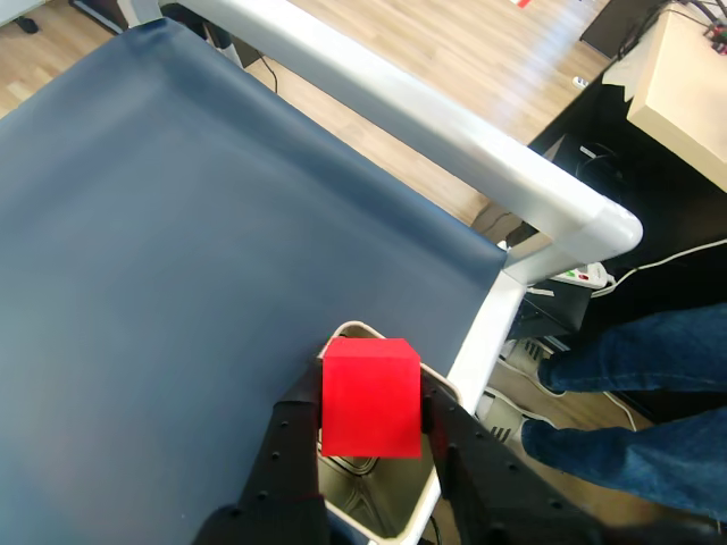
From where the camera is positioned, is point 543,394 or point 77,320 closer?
point 77,320

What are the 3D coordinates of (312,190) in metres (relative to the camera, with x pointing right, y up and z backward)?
(-0.038, 0.073, -0.249)

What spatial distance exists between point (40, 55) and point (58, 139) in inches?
48.78

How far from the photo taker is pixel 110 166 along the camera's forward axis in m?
0.225

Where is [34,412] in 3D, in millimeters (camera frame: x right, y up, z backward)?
(-216, -94, -183)

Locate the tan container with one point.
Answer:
(400, 526)

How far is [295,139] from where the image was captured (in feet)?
0.823

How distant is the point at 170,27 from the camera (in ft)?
0.829

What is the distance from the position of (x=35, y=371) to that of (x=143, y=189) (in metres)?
0.149

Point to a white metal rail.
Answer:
[409,108]

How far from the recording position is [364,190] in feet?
0.826

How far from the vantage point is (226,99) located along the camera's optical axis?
25.2 cm

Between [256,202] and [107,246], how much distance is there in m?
0.114

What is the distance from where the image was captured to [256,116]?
25.2cm

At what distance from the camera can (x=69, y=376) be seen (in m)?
0.191

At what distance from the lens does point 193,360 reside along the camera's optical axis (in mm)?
204

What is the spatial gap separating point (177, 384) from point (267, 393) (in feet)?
0.207

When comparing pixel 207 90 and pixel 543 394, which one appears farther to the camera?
pixel 543 394

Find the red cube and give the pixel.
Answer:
(372, 395)
